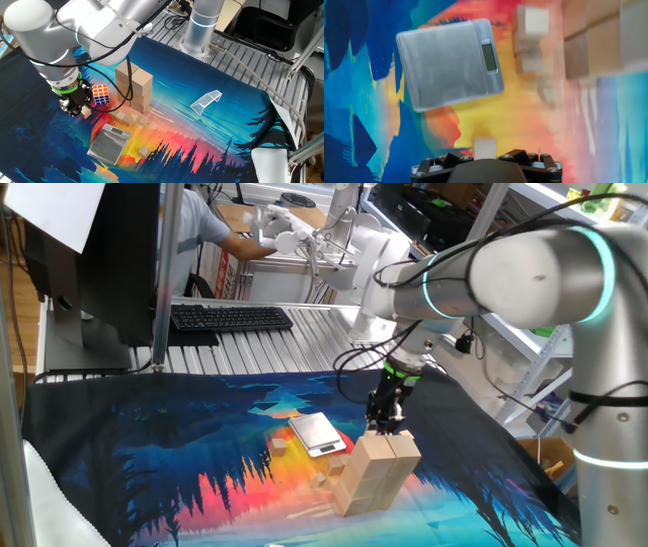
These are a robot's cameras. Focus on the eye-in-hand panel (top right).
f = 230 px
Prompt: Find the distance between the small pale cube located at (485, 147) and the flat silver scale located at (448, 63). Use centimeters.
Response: 12.1

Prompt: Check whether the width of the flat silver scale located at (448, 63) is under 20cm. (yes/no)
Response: yes

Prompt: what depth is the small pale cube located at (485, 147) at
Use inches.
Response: 11.6

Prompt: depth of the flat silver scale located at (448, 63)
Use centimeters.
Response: 30.6

